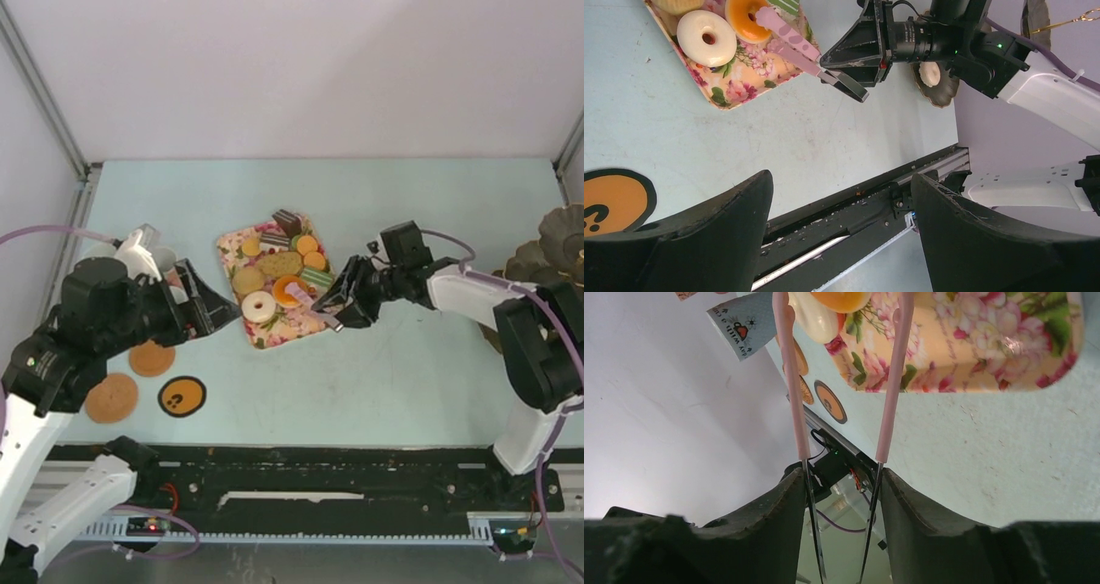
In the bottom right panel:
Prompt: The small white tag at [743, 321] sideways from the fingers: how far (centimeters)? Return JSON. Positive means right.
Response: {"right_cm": -12.0}

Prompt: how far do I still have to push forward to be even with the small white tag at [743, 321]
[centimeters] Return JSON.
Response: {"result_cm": 22.6}

